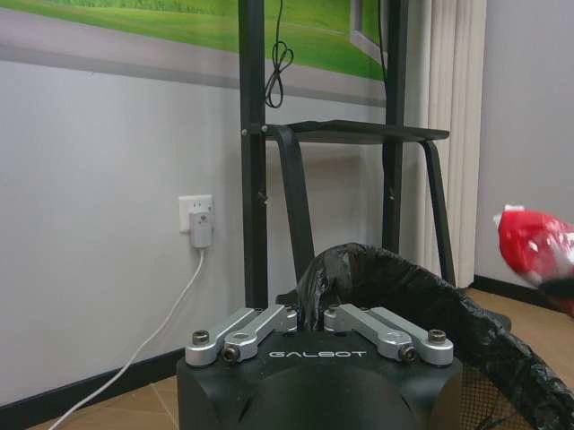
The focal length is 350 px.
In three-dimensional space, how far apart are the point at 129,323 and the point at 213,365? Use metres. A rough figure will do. 0.75 m
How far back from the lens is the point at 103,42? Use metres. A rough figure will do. 0.70 m
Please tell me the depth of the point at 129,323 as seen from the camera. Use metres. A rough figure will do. 0.80 m
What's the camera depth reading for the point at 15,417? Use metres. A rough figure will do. 0.68 m
